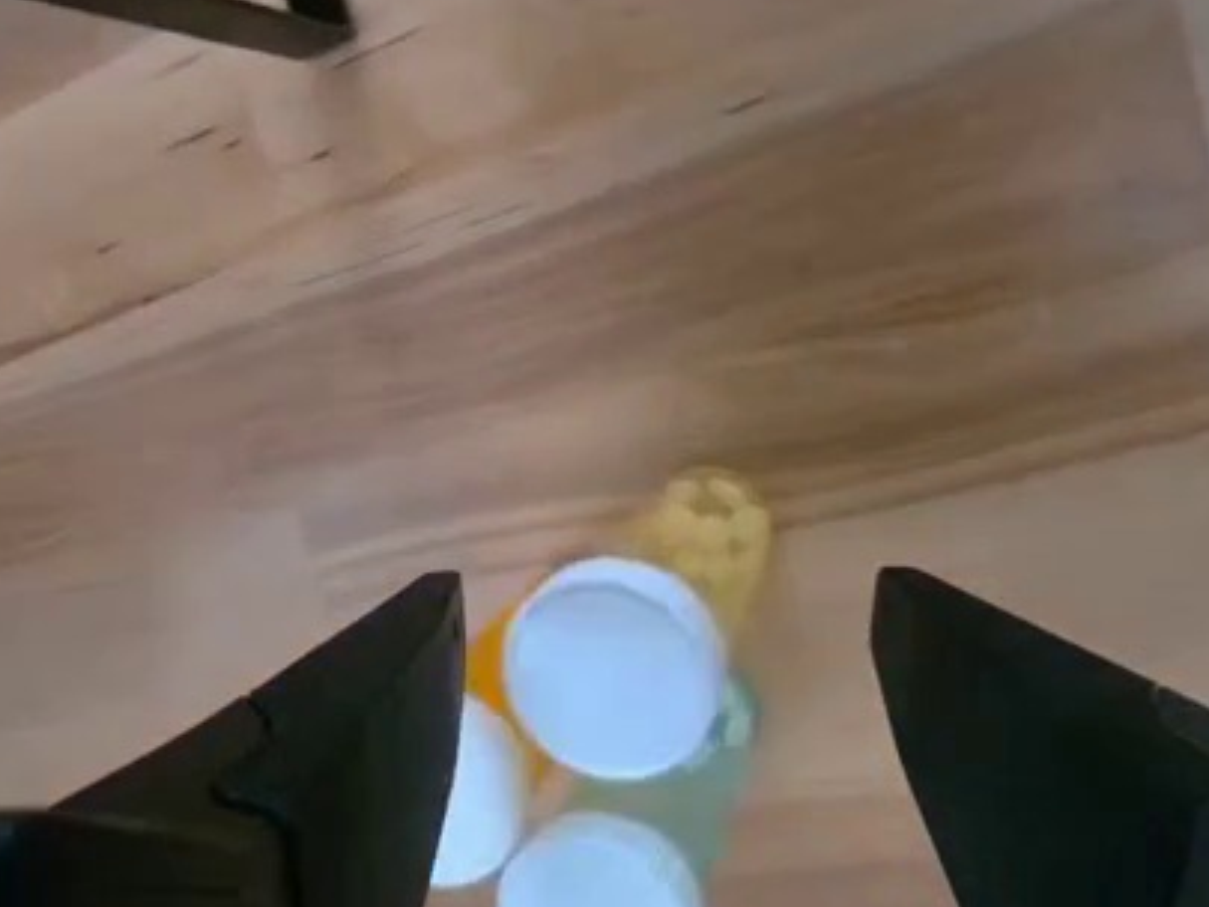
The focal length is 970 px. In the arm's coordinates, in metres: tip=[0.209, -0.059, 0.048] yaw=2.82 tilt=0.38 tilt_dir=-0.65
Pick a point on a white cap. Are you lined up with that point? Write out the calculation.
White cap: pixel (616, 648)
Spot straight below the gripper: (691, 599)
Gap right in the image ≈ -0.008 m
Gap up in the image ≈ -0.007 m
Image right, in the arm's axes = (cos(yaw), sin(yaw)) = (cos(2.82), sin(2.82)) = (-0.949, 0.316)
Image up, in the arm's axes = (-sin(yaw), cos(yaw)) = (-0.316, -0.949)
Move = gap right × image right + gap up × image up = -0.008 × (-0.949, 0.316) + (-0.007) × (-0.316, -0.949) = (0.010, 0.004) m
Goal = tip + move = (0.209, -0.059) + (0.010, 0.004) = (0.219, -0.055) m
Distance to move = √(0.010² + 0.004²) = 0.011 m
Lined up (within 0.02 m)? 0.011 < 0.02, so yes
